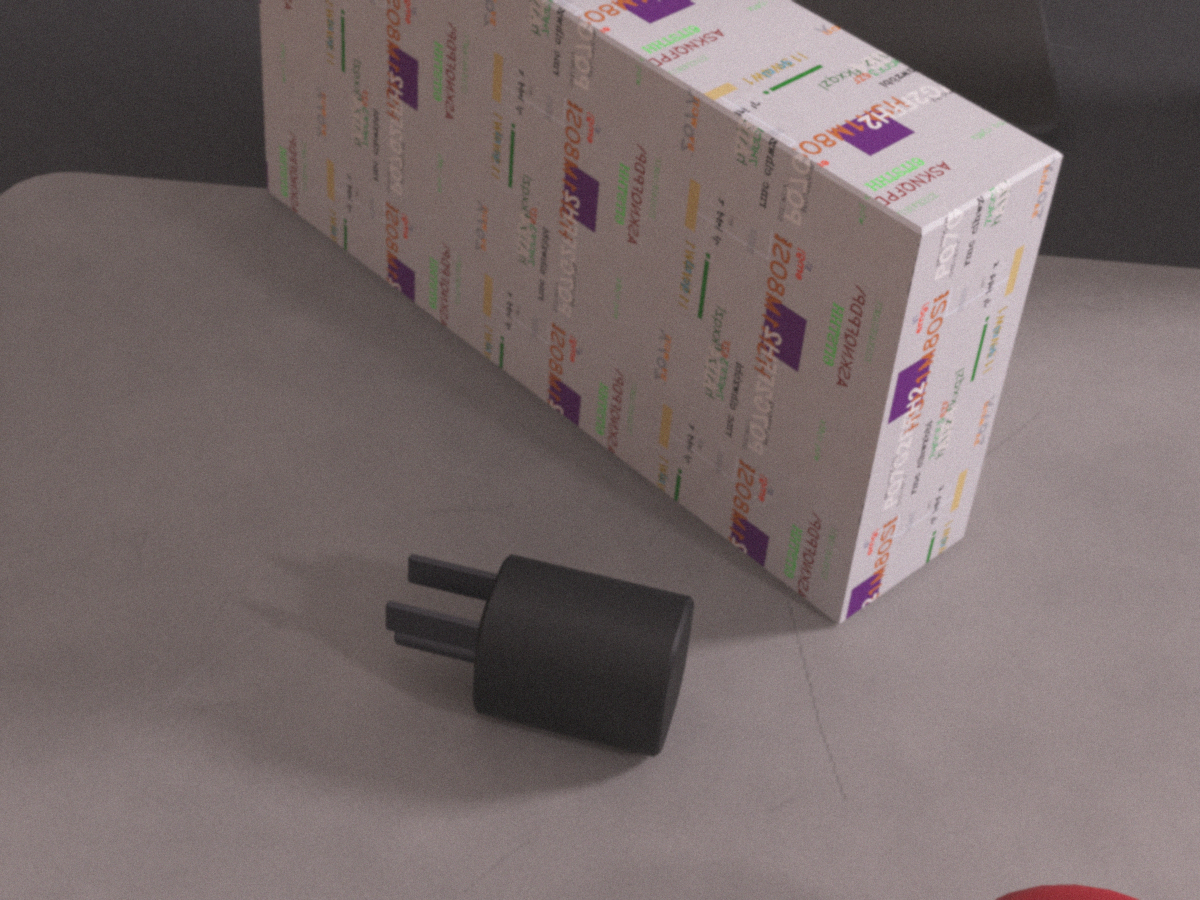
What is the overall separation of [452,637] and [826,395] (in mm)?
82

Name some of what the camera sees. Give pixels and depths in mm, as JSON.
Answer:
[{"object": "box", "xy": [688, 245], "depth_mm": 400}]

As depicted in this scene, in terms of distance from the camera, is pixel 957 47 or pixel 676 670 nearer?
pixel 676 670

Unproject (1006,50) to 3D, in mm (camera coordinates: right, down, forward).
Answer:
(110, -108, 572)

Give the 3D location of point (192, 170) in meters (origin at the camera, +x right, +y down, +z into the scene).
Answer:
(-0.100, -0.069, 0.517)

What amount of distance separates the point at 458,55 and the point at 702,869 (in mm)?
171

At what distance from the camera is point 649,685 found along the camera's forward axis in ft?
1.215

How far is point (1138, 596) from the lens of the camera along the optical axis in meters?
0.429

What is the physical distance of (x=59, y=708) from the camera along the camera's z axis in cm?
38.7

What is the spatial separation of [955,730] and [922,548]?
0.043m

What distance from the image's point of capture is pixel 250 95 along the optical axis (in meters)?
0.544

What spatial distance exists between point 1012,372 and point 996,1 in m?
0.156

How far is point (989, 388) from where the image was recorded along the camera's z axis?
1.332 feet

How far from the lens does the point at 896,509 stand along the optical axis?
406 mm

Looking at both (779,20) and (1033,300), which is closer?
(779,20)

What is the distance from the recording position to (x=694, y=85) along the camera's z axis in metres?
0.381

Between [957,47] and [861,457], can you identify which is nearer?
[861,457]

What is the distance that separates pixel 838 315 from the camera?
377 mm
